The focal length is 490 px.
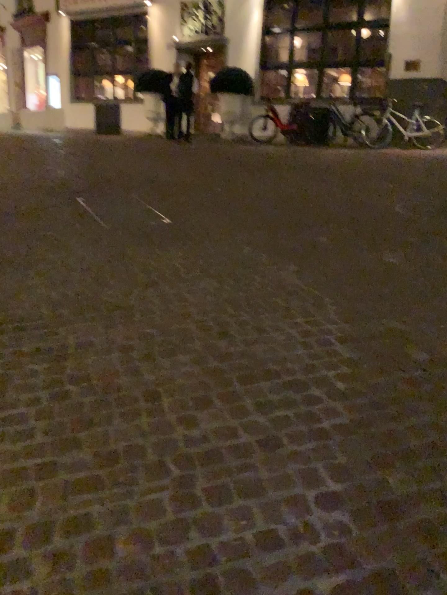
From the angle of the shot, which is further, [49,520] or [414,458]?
[414,458]

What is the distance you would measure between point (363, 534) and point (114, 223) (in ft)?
11.7

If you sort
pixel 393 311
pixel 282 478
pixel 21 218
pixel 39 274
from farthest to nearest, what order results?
pixel 21 218 → pixel 39 274 → pixel 393 311 → pixel 282 478

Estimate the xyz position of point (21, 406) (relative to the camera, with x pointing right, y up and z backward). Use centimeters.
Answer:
(-82, -47, -200)

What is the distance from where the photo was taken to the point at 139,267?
3.50 meters

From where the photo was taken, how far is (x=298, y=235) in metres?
4.40

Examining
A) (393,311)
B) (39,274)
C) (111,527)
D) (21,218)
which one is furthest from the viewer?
(21,218)

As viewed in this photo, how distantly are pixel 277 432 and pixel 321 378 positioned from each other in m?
0.45

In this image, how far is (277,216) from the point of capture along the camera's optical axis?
499 centimetres

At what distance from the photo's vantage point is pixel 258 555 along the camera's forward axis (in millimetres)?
1423

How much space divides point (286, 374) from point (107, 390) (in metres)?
0.81

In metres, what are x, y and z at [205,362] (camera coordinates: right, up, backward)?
(-0.09, -0.35, -2.37)

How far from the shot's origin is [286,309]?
2943 millimetres

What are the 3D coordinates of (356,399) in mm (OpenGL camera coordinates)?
(578, -471, -2129)

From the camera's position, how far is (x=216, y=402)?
208cm

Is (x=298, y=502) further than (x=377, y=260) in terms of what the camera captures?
No

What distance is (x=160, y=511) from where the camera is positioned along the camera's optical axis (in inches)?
60.6

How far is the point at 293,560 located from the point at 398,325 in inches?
67.4

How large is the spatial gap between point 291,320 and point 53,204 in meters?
3.17

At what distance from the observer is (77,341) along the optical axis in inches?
98.5

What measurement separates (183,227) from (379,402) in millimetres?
2746

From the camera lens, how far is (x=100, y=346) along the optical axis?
2467 mm
